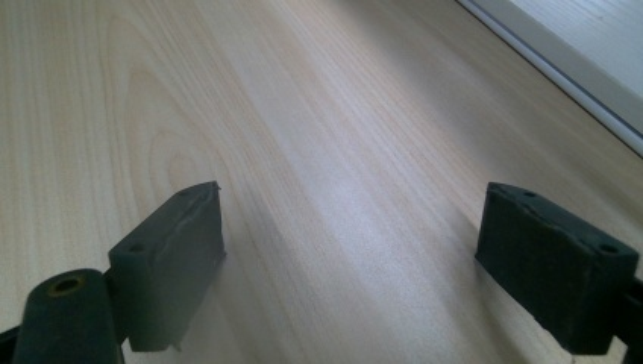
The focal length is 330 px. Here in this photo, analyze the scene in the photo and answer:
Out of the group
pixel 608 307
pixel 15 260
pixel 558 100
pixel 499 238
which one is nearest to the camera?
pixel 608 307

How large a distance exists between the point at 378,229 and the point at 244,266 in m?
0.043

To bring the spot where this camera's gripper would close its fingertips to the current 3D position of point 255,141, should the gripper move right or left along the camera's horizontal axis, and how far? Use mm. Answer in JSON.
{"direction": "left", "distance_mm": 33}

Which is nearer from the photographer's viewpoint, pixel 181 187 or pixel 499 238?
pixel 499 238

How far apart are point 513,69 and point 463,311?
0.344 ft

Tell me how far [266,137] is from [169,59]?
0.205 ft

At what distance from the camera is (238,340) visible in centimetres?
9.0

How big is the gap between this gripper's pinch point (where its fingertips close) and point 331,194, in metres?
0.006

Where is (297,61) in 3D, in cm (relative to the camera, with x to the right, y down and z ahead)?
(-1.0, -5.2, 14.2)

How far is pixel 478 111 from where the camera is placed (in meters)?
0.128

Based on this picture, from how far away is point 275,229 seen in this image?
4.14 inches

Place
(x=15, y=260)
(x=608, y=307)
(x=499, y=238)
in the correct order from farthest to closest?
(x=15, y=260)
(x=499, y=238)
(x=608, y=307)

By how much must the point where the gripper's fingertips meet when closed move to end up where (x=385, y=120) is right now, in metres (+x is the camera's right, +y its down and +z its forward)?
(0.016, -0.030, 0.013)

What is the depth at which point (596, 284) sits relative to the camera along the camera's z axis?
53mm

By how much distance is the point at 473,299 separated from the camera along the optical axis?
9.4 cm

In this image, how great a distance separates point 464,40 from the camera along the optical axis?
14.8 centimetres

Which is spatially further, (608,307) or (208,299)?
(208,299)

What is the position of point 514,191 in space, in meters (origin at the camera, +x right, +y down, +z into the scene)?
(0.044, 0.002, 0.075)

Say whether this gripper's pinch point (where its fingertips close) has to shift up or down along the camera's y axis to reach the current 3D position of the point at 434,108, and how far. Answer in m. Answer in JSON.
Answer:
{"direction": "up", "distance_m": 0.035}

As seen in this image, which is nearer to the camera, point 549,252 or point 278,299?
point 549,252

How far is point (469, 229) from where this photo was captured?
0.342ft

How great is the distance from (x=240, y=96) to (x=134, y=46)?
61mm

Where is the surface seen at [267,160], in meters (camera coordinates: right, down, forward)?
(-0.019, -0.008, 0.118)

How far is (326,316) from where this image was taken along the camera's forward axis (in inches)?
3.64

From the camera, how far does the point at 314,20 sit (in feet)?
0.510

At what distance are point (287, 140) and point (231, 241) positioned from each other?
0.042 m

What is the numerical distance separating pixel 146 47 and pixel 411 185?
130 millimetres
